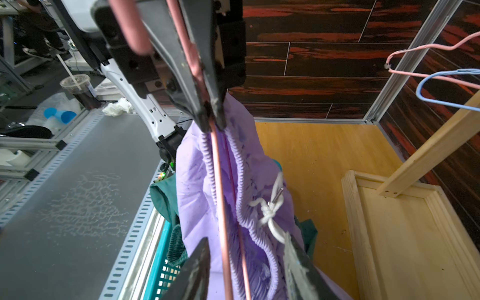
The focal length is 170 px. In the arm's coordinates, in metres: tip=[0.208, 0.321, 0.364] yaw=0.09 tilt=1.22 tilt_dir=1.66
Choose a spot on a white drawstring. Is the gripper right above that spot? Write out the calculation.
White drawstring: pixel (279, 234)
Spot straight below the gripper: (241, 298)
Offset right in the image ~ 0.031 m
Offset up in the image ~ 0.021 m
Image right, in the arm's axes = (cos(yaw), sin(yaw)) = (cos(0.09), sin(0.09)) = (0.996, 0.090)
Image up, in the arm's axes = (-sin(yaw), cos(yaw)) = (-0.090, 0.996)
Move = offset right * image right + offset up * image up = 0.031 * (0.996, 0.090) + 0.021 * (-0.090, 0.996) = (0.029, 0.024) m
Goal = tip + move = (0.208, 0.321) + (0.029, 0.024) = (0.237, 0.345) m
Length of the move = sqrt(0.029**2 + 0.024**2) = 0.038 m
Lined up (within 0.02 m)? 0.038 >= 0.02, so no
